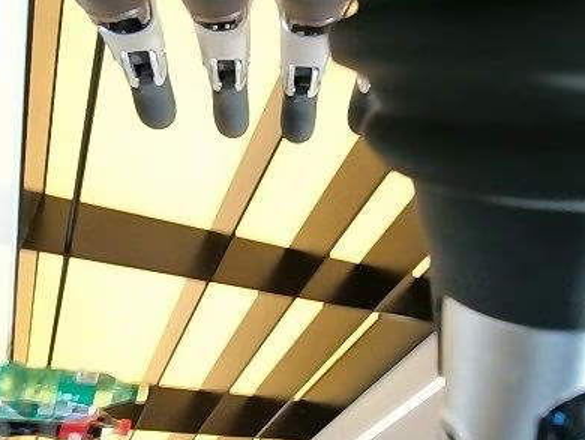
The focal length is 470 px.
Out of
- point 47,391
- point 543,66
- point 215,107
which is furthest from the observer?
point 47,391

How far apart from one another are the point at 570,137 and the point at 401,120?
2.0 centimetres

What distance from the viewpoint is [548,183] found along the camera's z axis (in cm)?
5.6

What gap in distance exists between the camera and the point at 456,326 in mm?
74

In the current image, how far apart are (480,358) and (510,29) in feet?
0.15

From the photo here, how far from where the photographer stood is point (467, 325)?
7.2cm

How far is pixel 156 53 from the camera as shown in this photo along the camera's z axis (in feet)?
0.47

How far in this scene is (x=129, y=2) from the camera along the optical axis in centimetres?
10.3

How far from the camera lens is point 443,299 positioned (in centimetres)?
7.5

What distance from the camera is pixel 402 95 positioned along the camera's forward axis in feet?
0.20

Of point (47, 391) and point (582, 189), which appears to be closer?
point (582, 189)

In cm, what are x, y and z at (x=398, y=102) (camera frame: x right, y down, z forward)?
(1.4, -1.6, 6.4)

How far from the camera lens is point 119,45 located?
0.13 metres

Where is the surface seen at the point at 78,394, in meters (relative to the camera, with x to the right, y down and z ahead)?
(-0.392, 0.319, 0.832)

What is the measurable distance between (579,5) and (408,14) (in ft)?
0.06

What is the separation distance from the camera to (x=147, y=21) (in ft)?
0.41

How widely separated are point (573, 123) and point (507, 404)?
0.138ft

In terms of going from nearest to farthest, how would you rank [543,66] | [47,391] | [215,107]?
[543,66] < [215,107] < [47,391]

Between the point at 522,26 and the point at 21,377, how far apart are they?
3.162 feet

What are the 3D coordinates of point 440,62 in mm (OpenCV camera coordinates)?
(17, -18, 57)

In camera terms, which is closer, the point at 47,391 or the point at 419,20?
the point at 419,20
